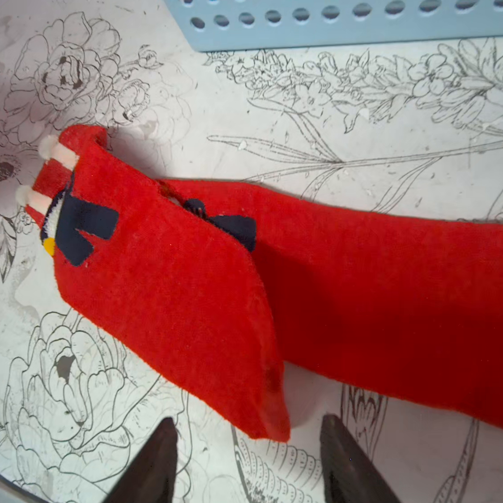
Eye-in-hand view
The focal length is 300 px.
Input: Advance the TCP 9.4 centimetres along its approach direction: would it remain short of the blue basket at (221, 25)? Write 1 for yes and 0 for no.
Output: 1
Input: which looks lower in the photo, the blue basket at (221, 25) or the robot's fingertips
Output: the robot's fingertips
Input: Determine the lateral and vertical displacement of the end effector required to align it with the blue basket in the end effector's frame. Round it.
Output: left by 2 centimetres, up by 12 centimetres
